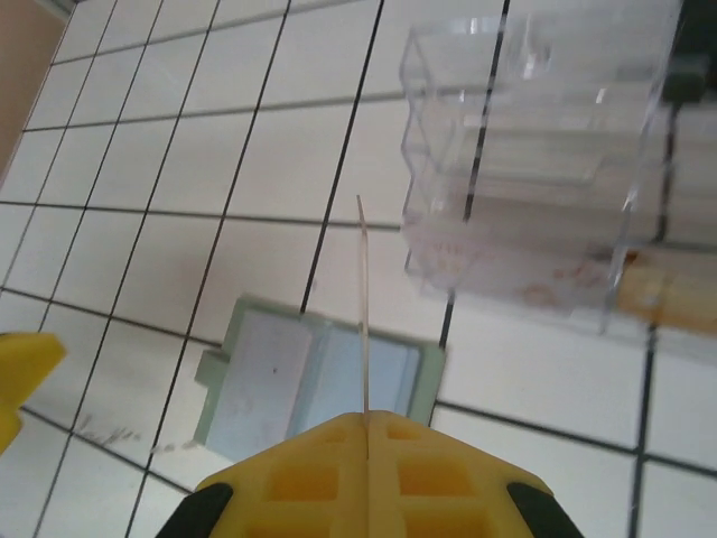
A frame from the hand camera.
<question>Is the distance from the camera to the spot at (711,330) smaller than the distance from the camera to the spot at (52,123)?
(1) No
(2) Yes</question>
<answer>2</answer>
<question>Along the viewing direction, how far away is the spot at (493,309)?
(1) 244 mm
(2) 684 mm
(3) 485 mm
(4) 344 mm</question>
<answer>1</answer>
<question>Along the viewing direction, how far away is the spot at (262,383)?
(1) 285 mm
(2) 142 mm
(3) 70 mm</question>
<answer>1</answer>
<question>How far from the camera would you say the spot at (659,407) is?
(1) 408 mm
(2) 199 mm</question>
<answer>2</answer>
